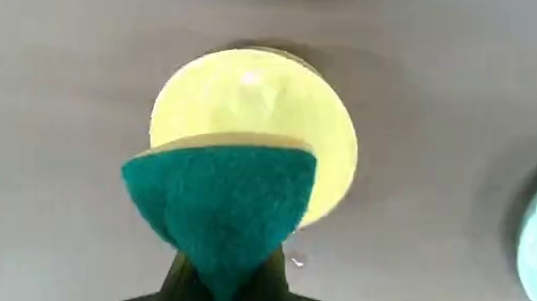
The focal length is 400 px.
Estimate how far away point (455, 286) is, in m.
0.303
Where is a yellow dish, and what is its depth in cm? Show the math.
Position in the image: (254, 89)
Opposite edges: (173, 75), (354, 171)
Apparent size = sqrt((354 - 173)^2 + (171 - 75)^2) = 205 px
True size: about 11.5 cm
Distance = focal length * true size / apparent size = 400 * 11.5 / 205 = 22.4 cm
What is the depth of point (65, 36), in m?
0.260
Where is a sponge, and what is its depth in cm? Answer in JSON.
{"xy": [224, 196], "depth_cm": 12.2}
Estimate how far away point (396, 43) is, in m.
0.227
